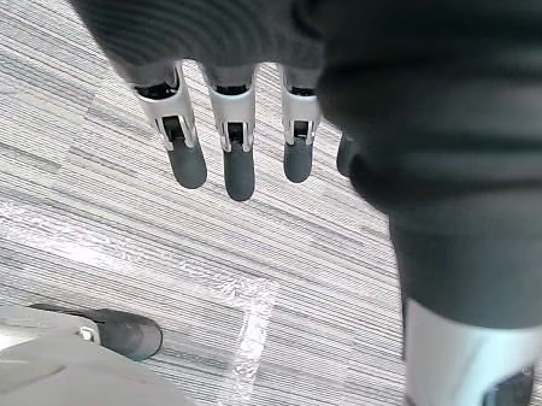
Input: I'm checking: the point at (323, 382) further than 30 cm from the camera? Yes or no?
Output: Yes.
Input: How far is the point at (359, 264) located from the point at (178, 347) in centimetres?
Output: 33.5 cm.
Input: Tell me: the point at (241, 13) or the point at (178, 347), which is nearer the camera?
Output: The point at (241, 13).
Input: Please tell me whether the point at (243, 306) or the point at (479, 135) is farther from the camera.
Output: The point at (243, 306).
